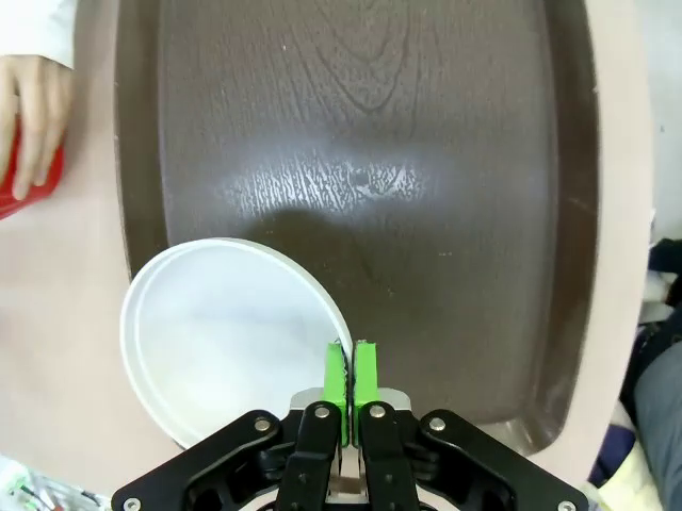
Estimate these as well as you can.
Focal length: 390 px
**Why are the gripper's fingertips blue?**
They're green, not blue.

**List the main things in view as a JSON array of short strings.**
["brown tray", "white round container", "gripper with green fingertips", "hand", "red object", "table"]

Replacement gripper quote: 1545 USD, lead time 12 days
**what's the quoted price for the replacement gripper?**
1545 USD

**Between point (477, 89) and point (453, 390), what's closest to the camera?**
point (477, 89)

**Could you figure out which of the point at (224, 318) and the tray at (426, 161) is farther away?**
tray

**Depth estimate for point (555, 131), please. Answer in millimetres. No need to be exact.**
206

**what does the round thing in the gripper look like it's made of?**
White plastic, by the look of it

